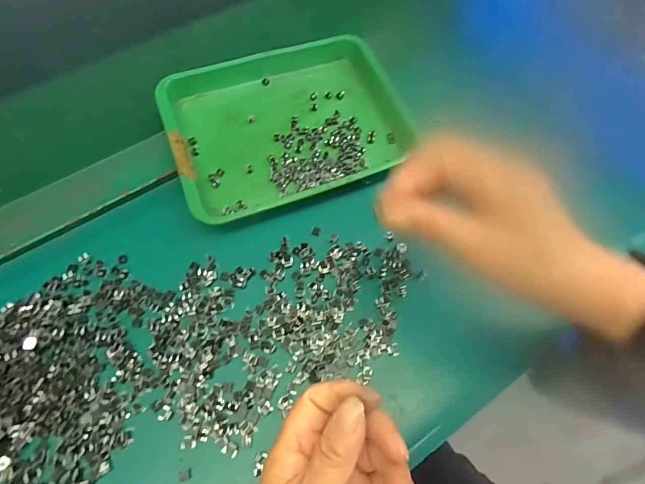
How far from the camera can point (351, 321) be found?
0.299m

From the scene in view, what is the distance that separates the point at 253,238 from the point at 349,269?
0.278 feet

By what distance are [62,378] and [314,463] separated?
0.191 meters

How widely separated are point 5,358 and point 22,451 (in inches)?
2.54

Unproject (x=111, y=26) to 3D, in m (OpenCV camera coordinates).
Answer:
(-0.255, -0.260, 0.481)

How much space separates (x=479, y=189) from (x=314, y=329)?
6.24 inches

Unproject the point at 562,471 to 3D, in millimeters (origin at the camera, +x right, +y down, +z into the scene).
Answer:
(334, 319, 554)

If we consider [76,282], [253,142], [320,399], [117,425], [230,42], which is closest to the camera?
[320,399]

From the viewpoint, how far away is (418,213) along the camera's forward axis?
211 mm

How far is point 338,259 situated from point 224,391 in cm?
12.9

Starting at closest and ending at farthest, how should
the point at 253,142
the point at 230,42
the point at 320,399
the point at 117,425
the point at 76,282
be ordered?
the point at 320,399
the point at 117,425
the point at 76,282
the point at 253,142
the point at 230,42

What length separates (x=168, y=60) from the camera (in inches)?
17.79

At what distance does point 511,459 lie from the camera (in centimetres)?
58.8

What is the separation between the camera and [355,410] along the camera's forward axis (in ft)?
0.695

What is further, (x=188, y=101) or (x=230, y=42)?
(x=230, y=42)

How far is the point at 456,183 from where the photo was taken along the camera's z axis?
0.198 metres

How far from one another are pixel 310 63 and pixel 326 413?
345mm

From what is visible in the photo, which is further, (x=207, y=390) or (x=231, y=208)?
(x=231, y=208)

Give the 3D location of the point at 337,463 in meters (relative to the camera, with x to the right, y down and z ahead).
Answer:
(0.008, 0.111, 0.199)

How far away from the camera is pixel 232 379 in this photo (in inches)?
11.07

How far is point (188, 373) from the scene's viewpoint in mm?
280

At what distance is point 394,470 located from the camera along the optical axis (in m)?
0.212

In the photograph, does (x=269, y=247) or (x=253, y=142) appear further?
(x=253, y=142)
